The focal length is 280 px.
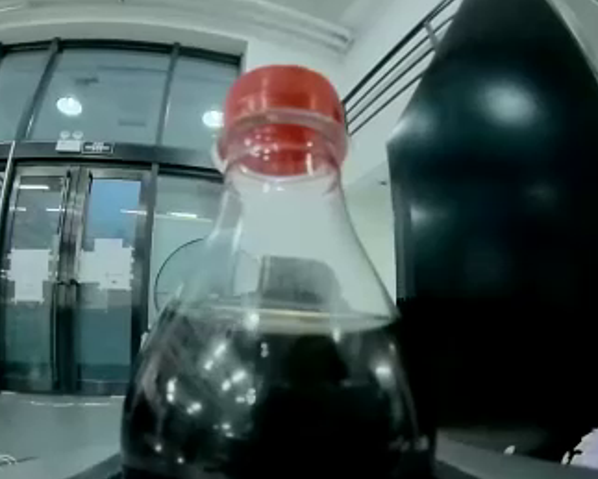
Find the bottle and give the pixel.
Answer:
(271, 466)

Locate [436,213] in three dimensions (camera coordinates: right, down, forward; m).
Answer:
(0.153, -0.033, 0.308)

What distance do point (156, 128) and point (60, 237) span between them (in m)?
1.651

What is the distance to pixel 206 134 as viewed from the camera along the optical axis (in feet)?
10.825

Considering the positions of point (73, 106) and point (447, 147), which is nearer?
point (447, 147)

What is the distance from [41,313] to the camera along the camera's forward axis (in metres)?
2.056

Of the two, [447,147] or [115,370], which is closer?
[447,147]

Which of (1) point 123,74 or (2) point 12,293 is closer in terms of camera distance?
(2) point 12,293

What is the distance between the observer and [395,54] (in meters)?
2.869

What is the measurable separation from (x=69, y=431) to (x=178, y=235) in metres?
2.160

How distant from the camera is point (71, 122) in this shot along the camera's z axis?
2618mm

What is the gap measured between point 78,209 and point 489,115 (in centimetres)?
334.7

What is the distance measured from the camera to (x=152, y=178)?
2.915 meters

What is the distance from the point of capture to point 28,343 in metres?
1.912

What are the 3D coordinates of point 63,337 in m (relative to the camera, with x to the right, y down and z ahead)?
(-2.353, 0.887, 2.106)

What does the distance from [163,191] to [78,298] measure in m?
1.486

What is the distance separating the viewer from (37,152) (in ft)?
7.617

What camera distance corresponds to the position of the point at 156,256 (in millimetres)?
2759
